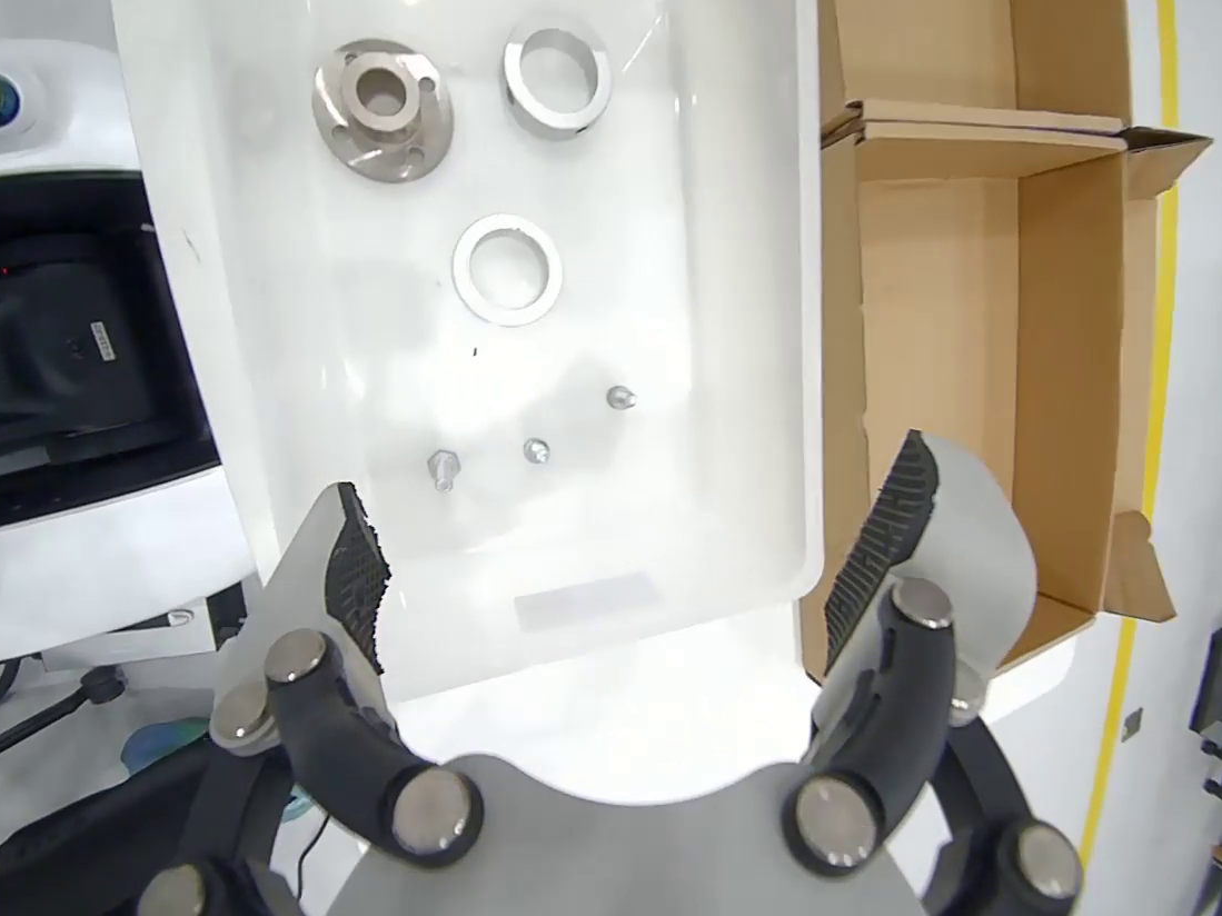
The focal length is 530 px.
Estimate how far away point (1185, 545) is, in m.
1.772
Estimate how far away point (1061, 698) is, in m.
1.740
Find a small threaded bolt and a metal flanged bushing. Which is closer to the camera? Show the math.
Small threaded bolt: at (440, 465), depth ≈ 26.2 cm
Metal flanged bushing: at (381, 106), depth ≈ 21.3 cm
Depths: 21.3 < 26.2
Closer to the camera: metal flanged bushing
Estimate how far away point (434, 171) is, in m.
0.239
